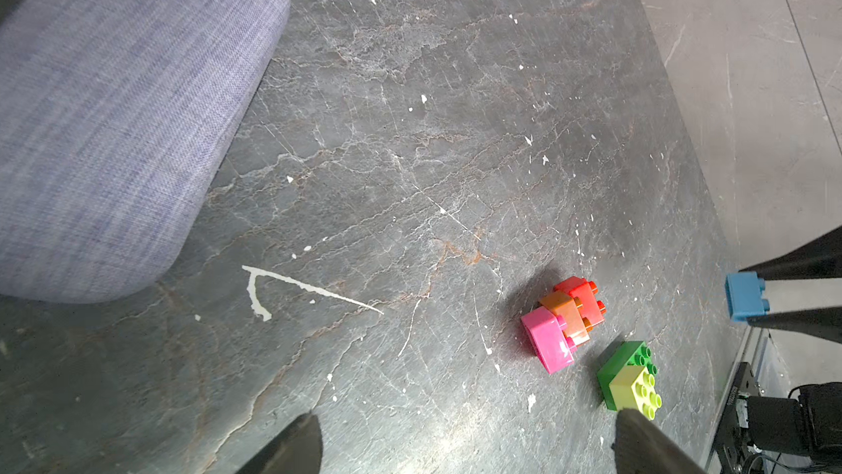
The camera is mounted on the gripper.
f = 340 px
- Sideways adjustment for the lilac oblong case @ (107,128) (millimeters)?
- 112 millimeters to the left.
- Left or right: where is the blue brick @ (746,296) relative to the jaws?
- Right.
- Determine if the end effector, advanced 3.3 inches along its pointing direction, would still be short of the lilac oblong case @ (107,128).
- Nope.
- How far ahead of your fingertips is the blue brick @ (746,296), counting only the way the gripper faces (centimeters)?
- 15.7 centimeters.
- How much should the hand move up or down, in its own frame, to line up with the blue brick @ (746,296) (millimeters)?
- 67 millimeters down.
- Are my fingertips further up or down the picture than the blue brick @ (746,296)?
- Down.
